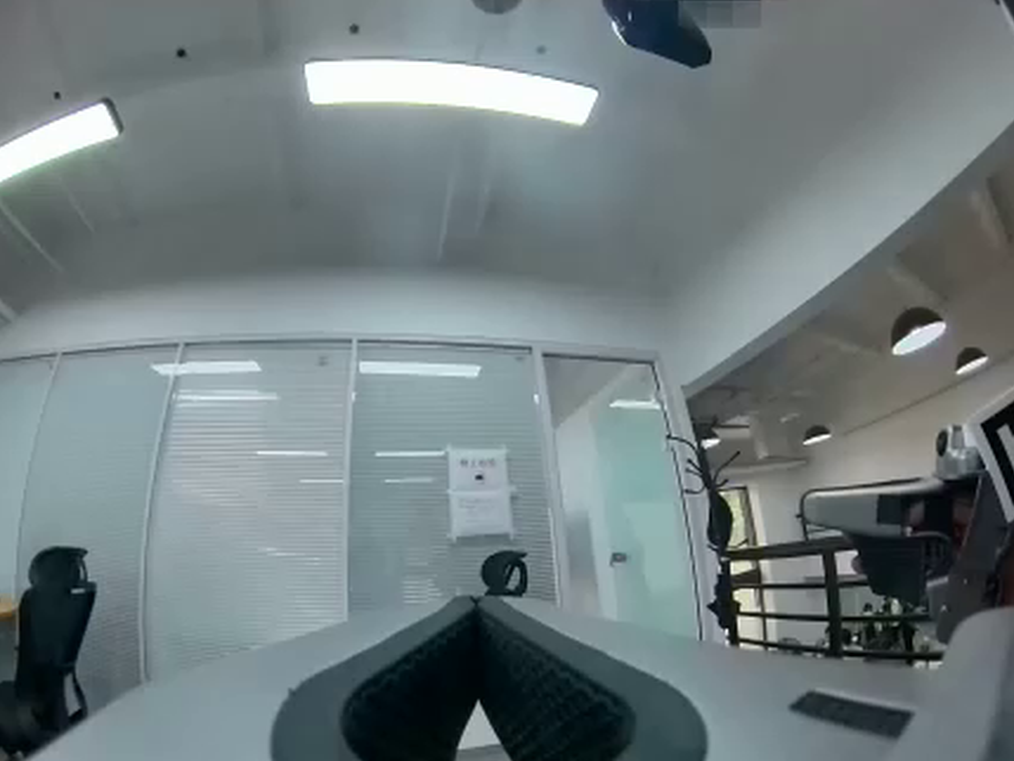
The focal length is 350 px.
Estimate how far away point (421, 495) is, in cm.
179.2
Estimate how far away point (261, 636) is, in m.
1.399
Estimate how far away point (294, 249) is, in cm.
219.6
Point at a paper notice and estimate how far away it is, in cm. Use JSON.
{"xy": [485, 502], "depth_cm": 183.2}
